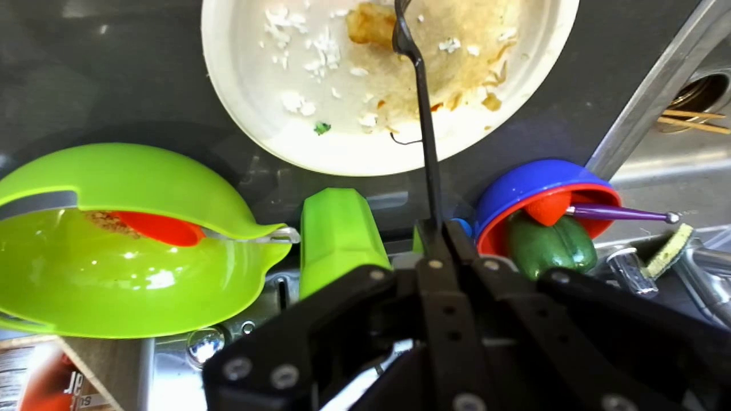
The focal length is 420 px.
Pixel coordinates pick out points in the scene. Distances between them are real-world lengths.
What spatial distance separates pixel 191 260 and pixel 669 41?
41.0 centimetres

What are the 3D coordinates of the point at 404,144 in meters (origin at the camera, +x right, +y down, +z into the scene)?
(0.031, -0.049, 0.336)

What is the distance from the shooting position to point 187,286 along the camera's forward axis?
0.356m

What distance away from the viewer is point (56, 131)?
0.281 meters

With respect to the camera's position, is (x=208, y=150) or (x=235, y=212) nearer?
(x=235, y=212)

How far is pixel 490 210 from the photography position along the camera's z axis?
0.395 metres

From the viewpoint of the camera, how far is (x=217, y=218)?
0.837 ft

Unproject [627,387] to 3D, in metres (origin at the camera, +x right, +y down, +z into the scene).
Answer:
(0.046, 0.032, 0.073)

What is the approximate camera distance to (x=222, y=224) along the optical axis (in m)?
0.257

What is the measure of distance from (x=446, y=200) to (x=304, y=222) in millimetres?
148

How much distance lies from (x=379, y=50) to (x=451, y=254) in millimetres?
170

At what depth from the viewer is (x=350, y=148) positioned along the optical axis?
328mm

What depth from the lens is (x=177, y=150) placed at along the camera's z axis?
1.024 feet

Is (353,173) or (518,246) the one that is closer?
(353,173)

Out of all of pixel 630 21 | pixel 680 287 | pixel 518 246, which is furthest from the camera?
pixel 680 287

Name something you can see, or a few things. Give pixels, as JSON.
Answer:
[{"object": "fork", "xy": [425, 120]}]

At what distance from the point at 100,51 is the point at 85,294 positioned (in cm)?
20.0

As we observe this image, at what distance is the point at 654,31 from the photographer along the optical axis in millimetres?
301
